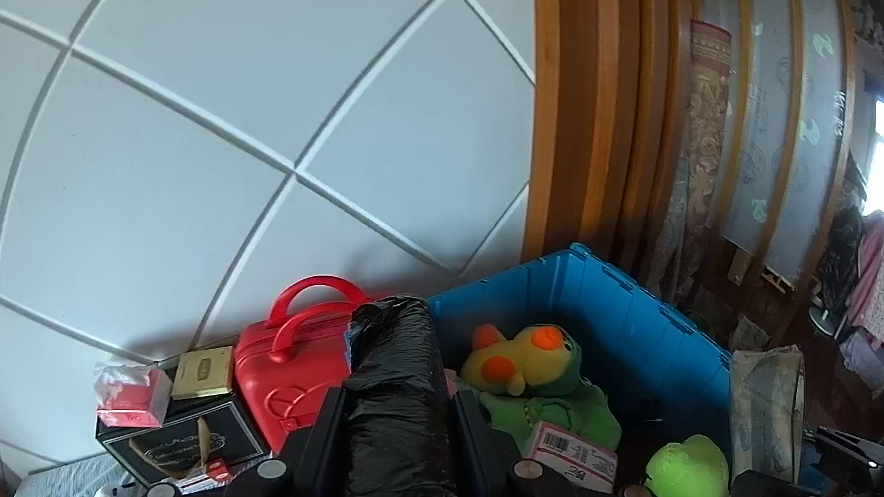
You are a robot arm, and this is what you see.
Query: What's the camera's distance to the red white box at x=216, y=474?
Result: 0.570 m, roughly.
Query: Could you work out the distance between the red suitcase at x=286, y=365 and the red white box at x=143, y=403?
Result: Estimated: 0.234 m.
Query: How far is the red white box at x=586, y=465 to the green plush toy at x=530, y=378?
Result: 0.161 m or so.
